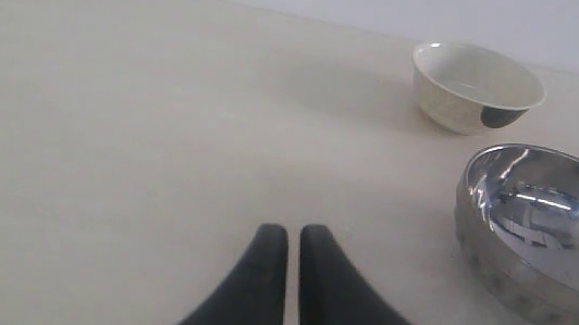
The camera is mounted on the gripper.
- What width must the gripper clear to close on the white bowl?
- It measures about 11.6 centimeters.
- Looking at this photo, what's the depth of the white bowl?
- 53.2 centimeters or so.
